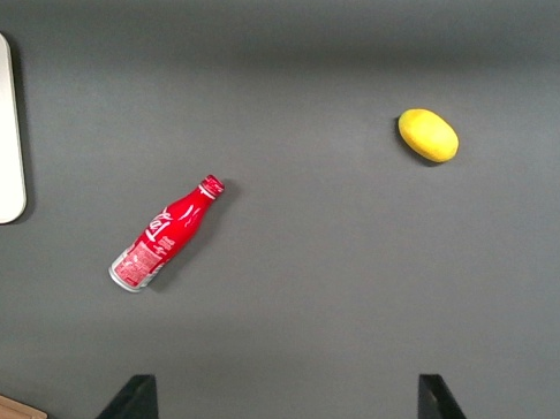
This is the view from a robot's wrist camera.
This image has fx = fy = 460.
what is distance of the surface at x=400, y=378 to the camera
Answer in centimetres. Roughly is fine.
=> 60 centimetres
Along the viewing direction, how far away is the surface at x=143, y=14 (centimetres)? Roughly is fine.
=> 58 centimetres
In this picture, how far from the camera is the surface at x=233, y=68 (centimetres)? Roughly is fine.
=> 58 centimetres
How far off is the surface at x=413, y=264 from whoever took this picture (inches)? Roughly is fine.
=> 23 inches
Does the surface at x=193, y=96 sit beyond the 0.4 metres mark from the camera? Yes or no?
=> Yes
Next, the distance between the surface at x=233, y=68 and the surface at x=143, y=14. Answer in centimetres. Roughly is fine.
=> 12 centimetres
